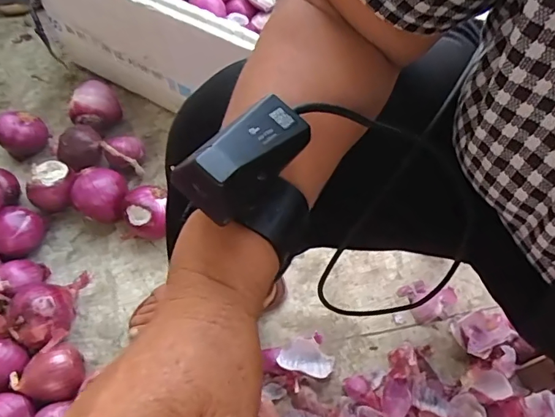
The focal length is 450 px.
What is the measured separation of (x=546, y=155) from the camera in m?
0.23

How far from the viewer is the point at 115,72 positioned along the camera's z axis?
90.8cm

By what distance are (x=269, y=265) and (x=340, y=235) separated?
165 mm

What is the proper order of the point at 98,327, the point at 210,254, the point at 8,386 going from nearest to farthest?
the point at 210,254 < the point at 8,386 < the point at 98,327

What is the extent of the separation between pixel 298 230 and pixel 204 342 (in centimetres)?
9.0

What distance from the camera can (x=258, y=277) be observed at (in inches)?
8.82

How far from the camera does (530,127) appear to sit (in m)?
0.23

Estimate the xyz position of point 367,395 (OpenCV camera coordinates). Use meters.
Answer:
(0.131, 0.272, 0.661)

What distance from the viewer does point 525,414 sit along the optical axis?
2.115 feet

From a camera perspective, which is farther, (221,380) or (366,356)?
(366,356)

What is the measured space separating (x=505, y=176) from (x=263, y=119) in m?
0.14

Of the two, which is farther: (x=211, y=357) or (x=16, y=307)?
(x=16, y=307)

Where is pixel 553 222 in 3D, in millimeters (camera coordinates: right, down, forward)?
(143, 7, 235)

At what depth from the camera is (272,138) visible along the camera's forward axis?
0.693ft

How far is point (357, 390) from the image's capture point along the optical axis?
2.190ft

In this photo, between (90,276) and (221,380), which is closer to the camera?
(221,380)

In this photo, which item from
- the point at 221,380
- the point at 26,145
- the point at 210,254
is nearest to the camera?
the point at 221,380

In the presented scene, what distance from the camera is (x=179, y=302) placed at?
212 millimetres

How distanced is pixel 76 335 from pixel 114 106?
413mm

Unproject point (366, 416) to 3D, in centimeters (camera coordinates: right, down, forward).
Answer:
(12.5, 29.4, 64.3)

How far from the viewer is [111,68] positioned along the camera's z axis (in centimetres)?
90.6

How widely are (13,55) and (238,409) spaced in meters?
1.04

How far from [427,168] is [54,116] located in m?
0.78
